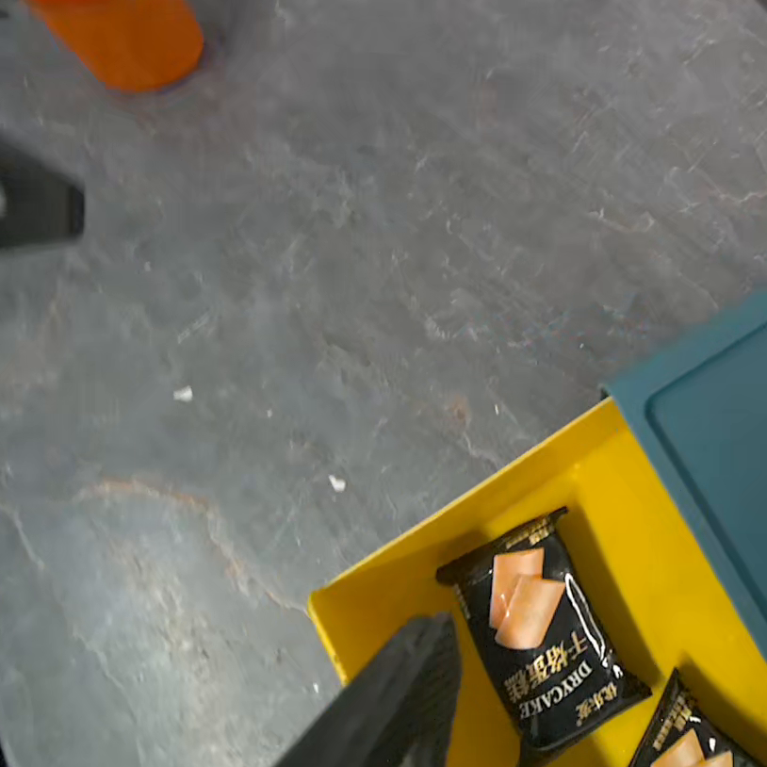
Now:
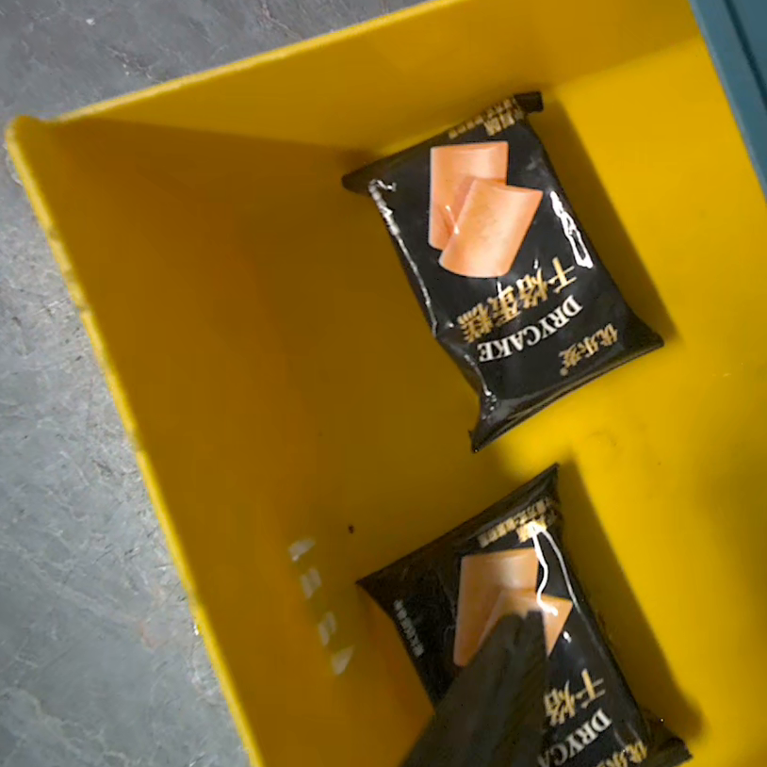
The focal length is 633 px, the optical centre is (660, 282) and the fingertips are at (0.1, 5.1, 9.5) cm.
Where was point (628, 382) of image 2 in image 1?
[623, 726]
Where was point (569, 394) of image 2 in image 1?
[582, 740]
